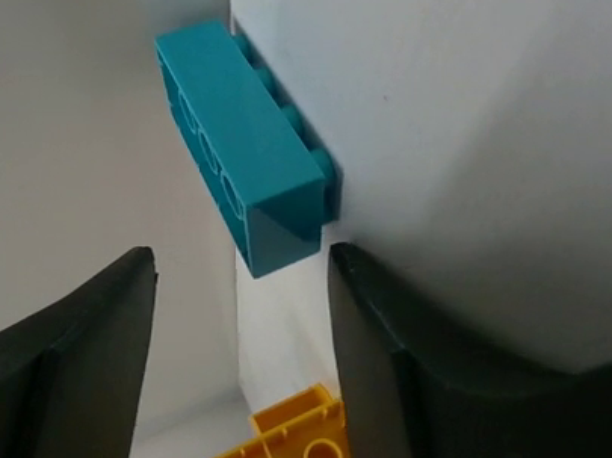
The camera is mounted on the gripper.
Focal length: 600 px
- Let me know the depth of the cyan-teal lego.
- 13.1 cm from the camera.
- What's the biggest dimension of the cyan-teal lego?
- I'd say 6.9 cm.
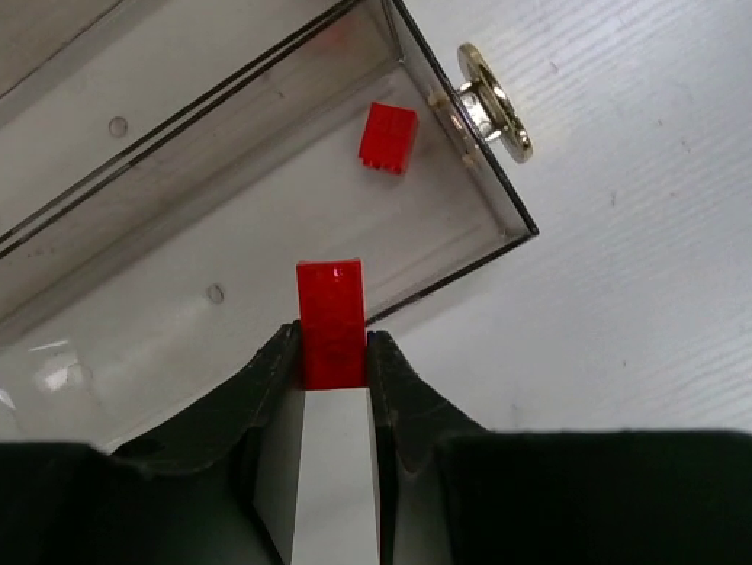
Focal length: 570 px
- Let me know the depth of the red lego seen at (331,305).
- 14.0 cm from the camera.
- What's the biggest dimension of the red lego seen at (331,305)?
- I'd say 3.1 cm.
